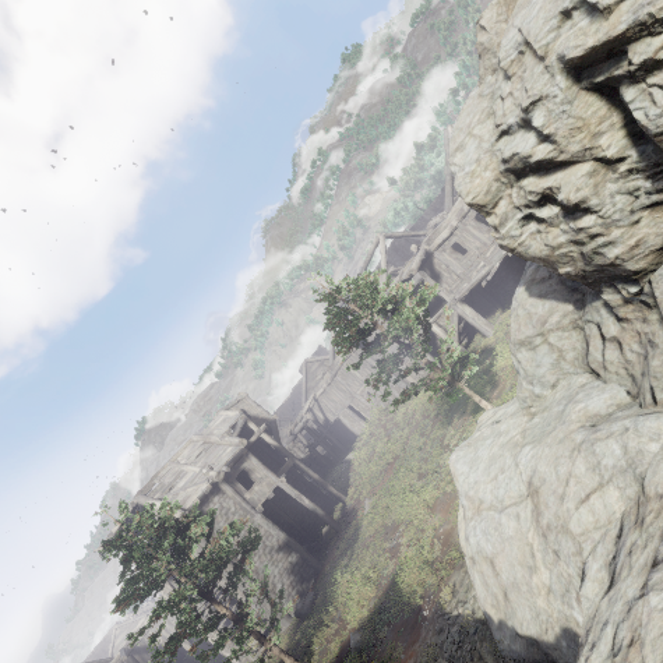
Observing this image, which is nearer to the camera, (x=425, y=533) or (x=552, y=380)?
(x=552, y=380)

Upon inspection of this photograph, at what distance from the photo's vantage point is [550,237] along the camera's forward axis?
7154mm

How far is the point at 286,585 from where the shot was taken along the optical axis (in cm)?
2317

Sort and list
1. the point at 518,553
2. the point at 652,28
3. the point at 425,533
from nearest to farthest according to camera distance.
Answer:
the point at 652,28
the point at 518,553
the point at 425,533

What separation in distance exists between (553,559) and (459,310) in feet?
58.1

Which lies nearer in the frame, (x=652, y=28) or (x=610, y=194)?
(x=652, y=28)

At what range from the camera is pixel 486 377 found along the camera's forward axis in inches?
768

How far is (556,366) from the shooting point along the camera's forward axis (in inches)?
366

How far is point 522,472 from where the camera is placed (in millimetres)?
8416

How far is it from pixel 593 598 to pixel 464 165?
6823 mm

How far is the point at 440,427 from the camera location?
20742 mm

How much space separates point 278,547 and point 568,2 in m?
24.8

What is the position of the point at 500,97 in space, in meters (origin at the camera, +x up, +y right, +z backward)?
(3.80, 2.73, -7.05)

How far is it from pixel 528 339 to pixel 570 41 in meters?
6.26

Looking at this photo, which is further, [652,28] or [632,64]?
[632,64]

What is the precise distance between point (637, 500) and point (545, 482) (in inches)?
69.4

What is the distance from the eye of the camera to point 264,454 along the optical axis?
31.2 m

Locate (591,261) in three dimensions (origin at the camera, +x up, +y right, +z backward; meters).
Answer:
(1.07, 3.91, -6.72)

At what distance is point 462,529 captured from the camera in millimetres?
10920

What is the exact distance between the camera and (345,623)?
16.0 m

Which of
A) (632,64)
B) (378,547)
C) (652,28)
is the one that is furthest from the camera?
(378,547)

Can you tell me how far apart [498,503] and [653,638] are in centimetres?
497

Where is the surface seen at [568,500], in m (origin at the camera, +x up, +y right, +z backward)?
(-2.54, 3.60, -6.97)
